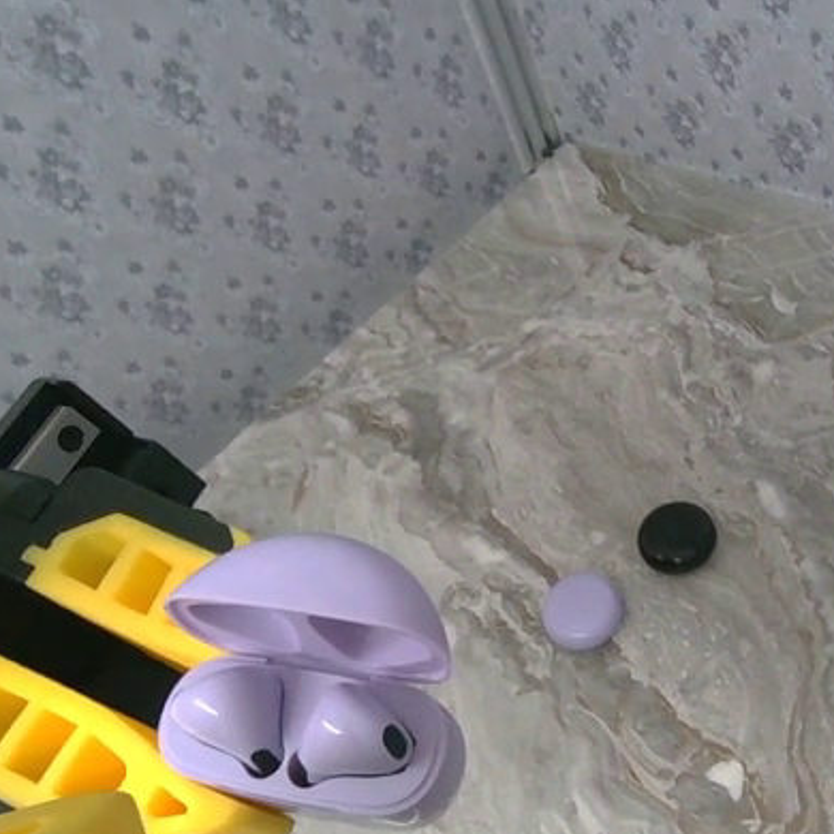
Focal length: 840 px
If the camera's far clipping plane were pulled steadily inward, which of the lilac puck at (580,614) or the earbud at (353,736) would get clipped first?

the lilac puck

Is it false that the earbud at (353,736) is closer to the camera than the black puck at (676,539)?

no

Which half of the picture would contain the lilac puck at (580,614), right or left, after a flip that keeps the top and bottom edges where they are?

left

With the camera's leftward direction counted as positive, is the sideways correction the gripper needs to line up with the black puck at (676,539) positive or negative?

negative

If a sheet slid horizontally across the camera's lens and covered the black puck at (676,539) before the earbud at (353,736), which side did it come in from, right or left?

right

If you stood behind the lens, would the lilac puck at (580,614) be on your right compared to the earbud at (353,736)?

yes

